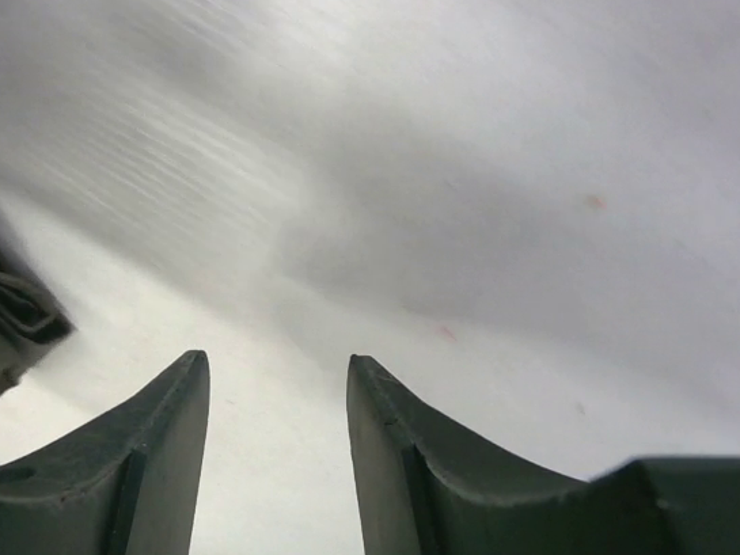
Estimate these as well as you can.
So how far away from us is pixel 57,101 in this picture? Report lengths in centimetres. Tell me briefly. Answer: 15.1 centimeters or so.
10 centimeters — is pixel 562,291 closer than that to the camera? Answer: No
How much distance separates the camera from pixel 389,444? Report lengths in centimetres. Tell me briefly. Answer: Estimated at 9.0 centimeters.
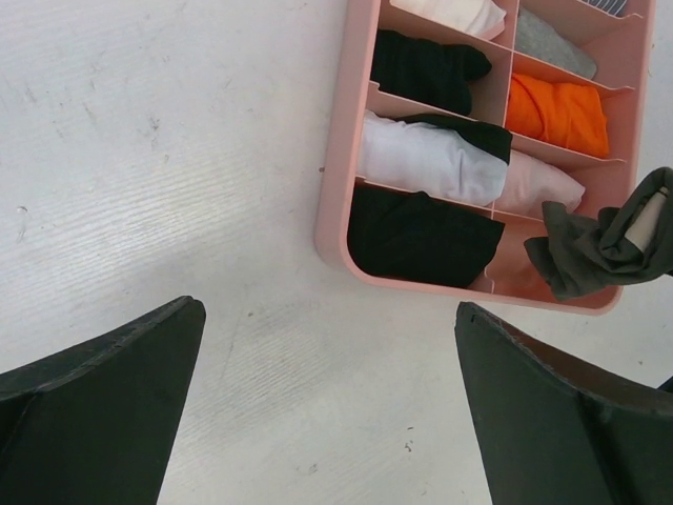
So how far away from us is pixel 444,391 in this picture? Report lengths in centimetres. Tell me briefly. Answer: 38.8 centimeters or so.
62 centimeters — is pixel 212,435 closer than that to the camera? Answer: Yes
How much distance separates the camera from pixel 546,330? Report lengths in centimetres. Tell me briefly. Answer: Estimated at 42.7 centimeters.
